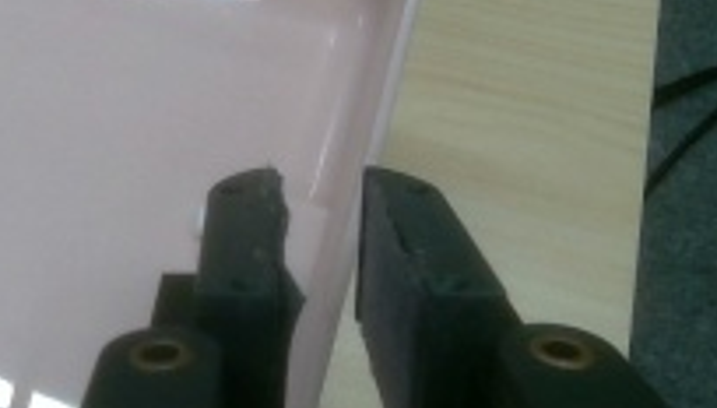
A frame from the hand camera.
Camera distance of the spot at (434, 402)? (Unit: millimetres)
Roughly 79 millimetres from the viewpoint.

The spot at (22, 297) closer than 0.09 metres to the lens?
nope

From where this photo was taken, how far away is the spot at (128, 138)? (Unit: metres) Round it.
Estimated at 0.20 metres.

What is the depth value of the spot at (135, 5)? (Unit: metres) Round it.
Estimated at 0.20 metres.

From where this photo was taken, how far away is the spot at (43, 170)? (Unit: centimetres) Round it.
19 centimetres, roughly.

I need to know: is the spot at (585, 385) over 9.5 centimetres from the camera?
nope

